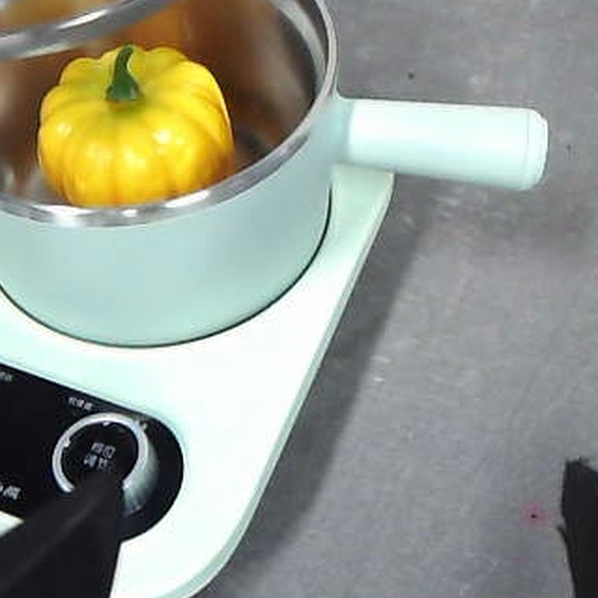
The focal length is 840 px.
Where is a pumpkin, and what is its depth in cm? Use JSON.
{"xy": [135, 126], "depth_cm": 33.6}
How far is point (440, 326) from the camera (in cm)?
41.1
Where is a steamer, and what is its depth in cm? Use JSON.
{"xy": [159, 266], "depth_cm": 29.3}
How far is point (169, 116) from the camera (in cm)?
33.9
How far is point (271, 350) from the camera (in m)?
0.339
